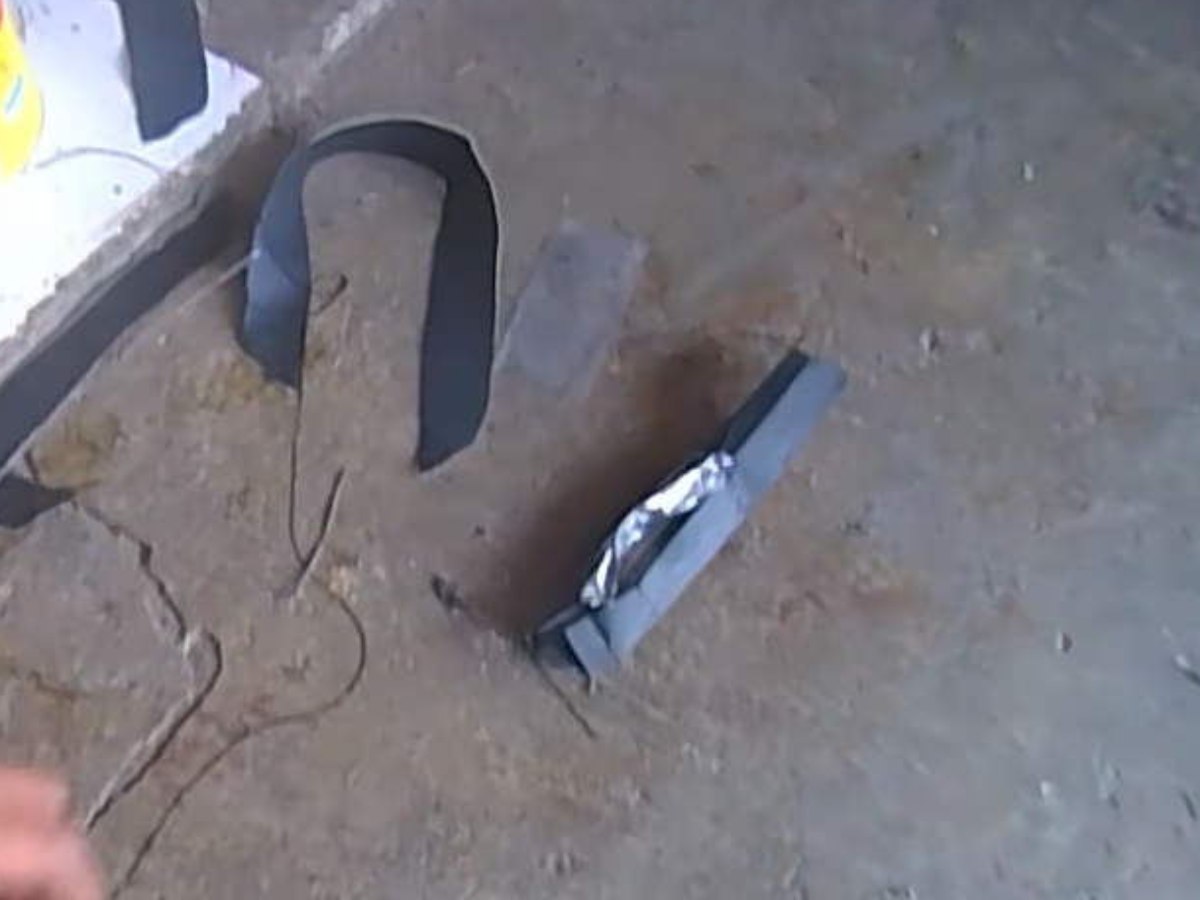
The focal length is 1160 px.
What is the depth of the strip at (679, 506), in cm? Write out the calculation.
Opposite edges: (818, 359), (557, 667)
Real size: about 18.2 cm
Size in the image = sqrt((818 - 557)^2 + (667 - 359)^2) = 404 px
Depth = focal length * real size / size in the image = 1160 * 18.2 / 404 = 52.3 cm
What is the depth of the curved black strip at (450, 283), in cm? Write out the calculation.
Opposite edges: (422, 118), (422, 471)
Real size: about 17.0 cm
Size in the image = 471 - 118 = 353 px
Depth = focal length * real size / size in the image = 1160 * 17.0 / 353 = 55.9 cm
